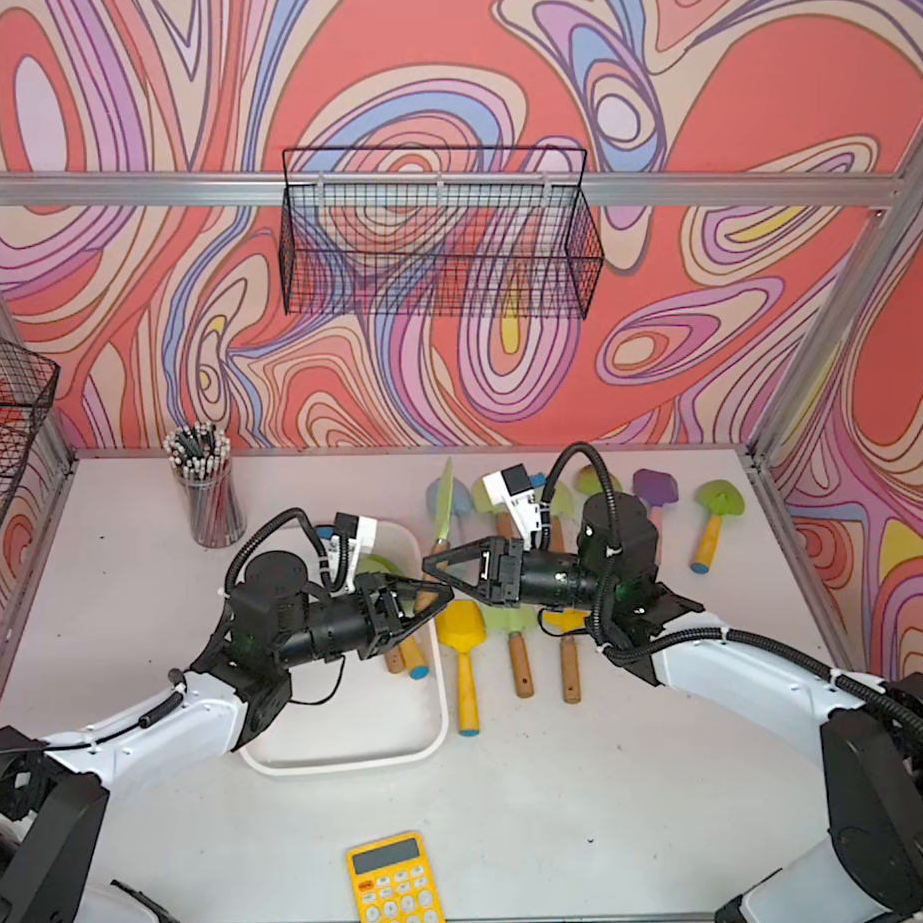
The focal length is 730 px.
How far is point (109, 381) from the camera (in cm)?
115.1
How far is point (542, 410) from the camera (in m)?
1.21
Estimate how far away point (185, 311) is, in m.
1.07
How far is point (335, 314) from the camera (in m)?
1.08
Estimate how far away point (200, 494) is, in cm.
102.0
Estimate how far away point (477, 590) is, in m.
0.72
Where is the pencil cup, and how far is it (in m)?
(199, 451), 0.972 m
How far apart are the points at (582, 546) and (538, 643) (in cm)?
33.3
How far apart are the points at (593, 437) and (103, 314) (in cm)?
80.7
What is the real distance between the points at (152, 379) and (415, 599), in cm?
63.8
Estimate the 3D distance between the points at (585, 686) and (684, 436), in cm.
54.0
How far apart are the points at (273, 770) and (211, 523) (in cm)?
38.9
